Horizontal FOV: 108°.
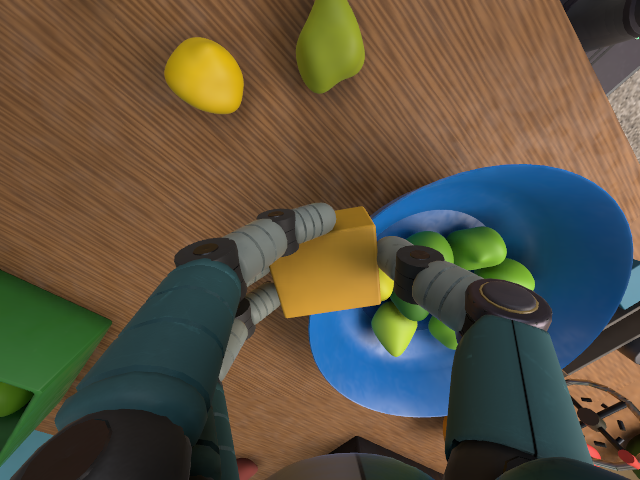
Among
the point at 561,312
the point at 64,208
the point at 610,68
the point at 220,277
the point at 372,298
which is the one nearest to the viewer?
the point at 220,277

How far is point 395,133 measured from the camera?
1.605 ft

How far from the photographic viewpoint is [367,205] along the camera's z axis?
0.552 meters

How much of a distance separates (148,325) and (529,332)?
0.460 ft

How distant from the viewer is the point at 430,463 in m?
1.103

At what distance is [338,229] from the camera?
0.595ft

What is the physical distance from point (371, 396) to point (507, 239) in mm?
526

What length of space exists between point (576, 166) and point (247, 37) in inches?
29.51

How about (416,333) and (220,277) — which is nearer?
(220,277)

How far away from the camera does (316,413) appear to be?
891 mm

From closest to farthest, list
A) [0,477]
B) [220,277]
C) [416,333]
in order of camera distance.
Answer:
[220,277] → [416,333] → [0,477]

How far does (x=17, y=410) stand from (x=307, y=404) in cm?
88.7

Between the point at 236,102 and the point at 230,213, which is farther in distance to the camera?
the point at 230,213

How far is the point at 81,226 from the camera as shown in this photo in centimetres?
53.9

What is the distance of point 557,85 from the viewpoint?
46.7 centimetres

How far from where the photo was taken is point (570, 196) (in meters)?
0.417

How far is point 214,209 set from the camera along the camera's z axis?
53.8 centimetres

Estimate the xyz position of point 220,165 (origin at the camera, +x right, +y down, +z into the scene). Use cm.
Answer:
(-21.1, -15.8, 49.9)

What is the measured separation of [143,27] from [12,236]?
0.559 meters

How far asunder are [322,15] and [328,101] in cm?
13.3

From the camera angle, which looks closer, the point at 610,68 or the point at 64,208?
the point at 64,208

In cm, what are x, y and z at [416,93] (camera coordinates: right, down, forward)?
(18.9, -28.7, 46.0)

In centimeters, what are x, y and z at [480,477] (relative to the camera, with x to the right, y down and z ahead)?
(4.2, 6.3, 6.2)
